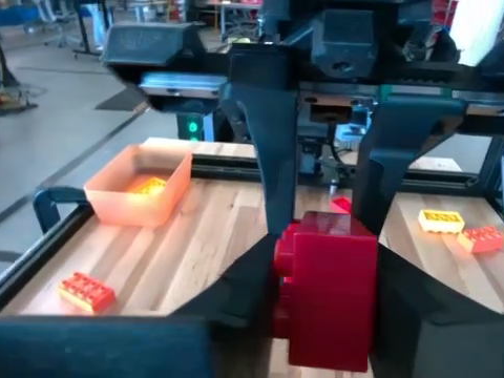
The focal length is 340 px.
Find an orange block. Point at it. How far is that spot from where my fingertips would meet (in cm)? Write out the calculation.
Where the fingertips would meet: at (317, 251), depth ≈ 11.0 cm
Orange block: at (480, 240), depth ≈ 52.6 cm
Ahead = object depth - fingertip depth = 52.6 - 11.0 = 41.6 cm
Right of the fingertips ≈ 29.3 cm
Down from the fingertips ≈ 5.7 cm
Straight-line distance = sqrt(ahead^2 + right^2 + down^2) = sqrt(41.6^2 + 29.3^2 + 5.7^2) = 51.2 cm
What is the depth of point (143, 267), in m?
0.476
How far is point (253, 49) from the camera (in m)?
0.139
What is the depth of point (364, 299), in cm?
7.9
